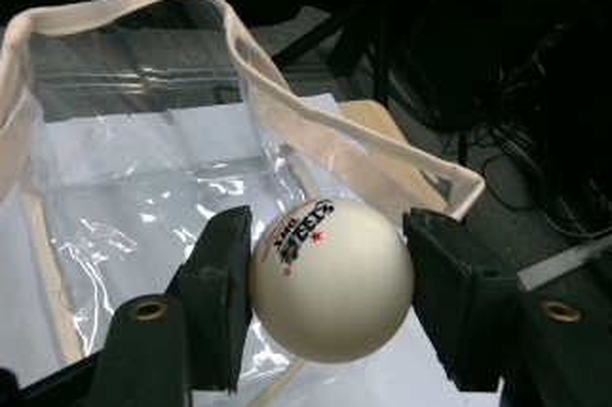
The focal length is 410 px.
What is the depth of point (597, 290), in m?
1.472
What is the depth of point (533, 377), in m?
0.061
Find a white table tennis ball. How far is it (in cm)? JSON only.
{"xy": [331, 271], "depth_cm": 8.5}
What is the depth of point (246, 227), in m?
0.097
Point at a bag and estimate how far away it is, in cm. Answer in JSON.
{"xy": [118, 160], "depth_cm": 37.1}
